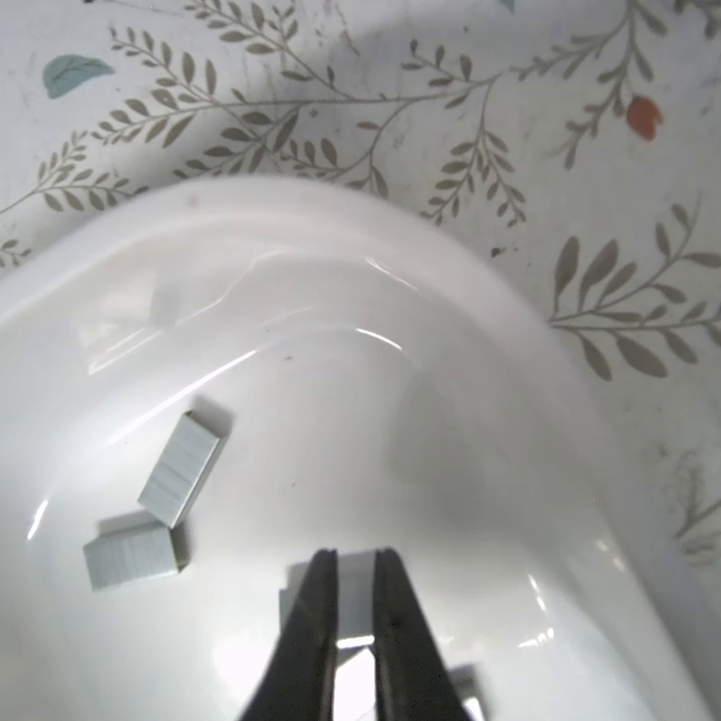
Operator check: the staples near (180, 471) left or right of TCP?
Left
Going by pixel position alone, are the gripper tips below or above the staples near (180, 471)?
Below
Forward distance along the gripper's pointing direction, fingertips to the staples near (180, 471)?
Approx. 30mm
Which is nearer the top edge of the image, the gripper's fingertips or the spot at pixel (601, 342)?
The spot at pixel (601, 342)
